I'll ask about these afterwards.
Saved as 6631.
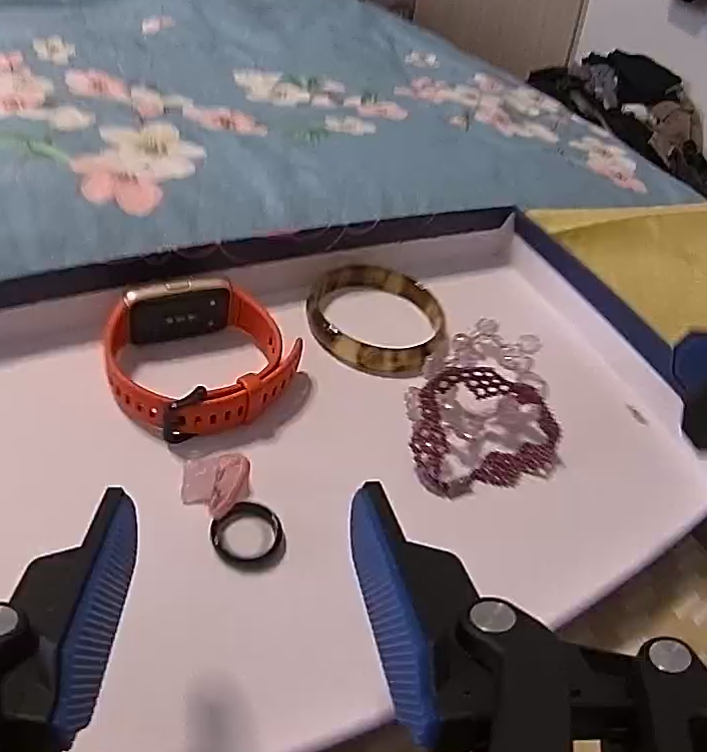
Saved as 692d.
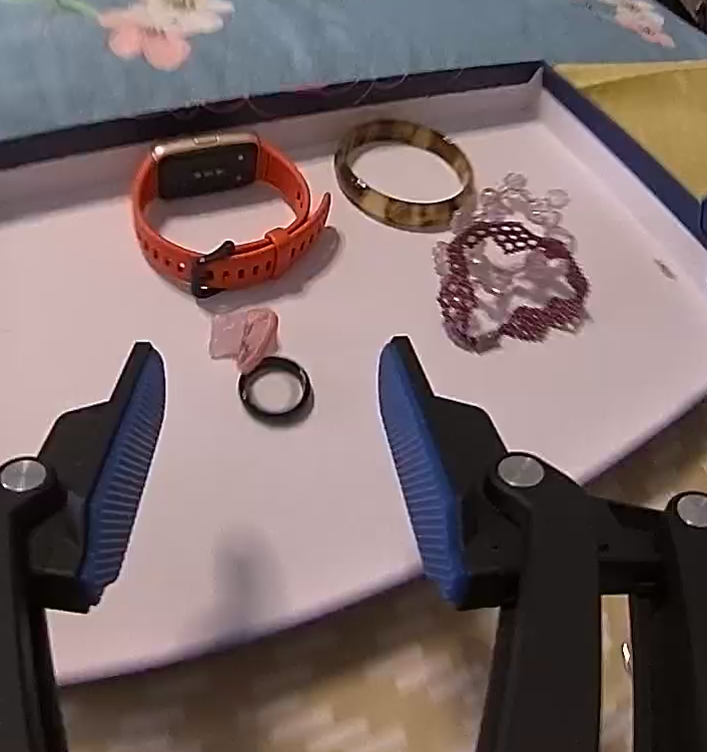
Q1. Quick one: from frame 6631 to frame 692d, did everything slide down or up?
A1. Up.

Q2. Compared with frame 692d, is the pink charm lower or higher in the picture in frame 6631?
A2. Lower.

